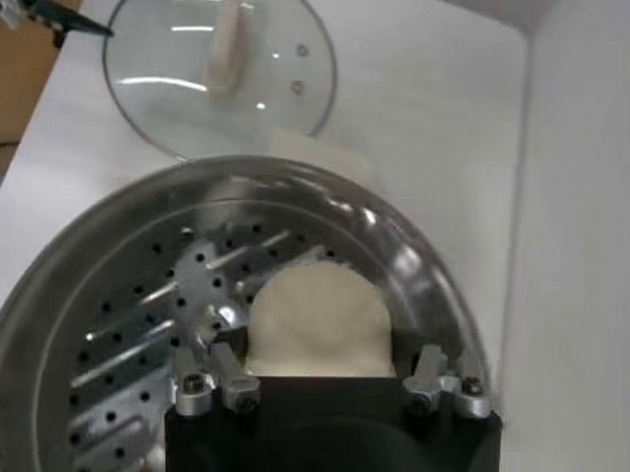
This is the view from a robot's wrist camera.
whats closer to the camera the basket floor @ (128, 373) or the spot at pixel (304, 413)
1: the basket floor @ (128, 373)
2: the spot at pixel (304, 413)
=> 2
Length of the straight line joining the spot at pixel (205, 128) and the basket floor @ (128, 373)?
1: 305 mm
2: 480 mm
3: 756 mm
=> 1
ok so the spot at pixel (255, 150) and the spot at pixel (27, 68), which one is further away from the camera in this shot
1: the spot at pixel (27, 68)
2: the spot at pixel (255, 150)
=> 1
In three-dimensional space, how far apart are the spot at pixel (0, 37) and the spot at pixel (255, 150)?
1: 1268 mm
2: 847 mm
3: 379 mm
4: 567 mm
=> 1
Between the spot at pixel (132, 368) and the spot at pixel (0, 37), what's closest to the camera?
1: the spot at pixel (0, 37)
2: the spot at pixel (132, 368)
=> 2
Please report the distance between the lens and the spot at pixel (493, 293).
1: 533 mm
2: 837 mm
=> 1
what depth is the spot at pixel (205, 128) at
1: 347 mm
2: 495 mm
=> 2
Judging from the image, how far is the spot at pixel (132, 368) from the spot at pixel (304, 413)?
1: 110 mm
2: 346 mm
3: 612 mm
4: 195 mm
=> 4
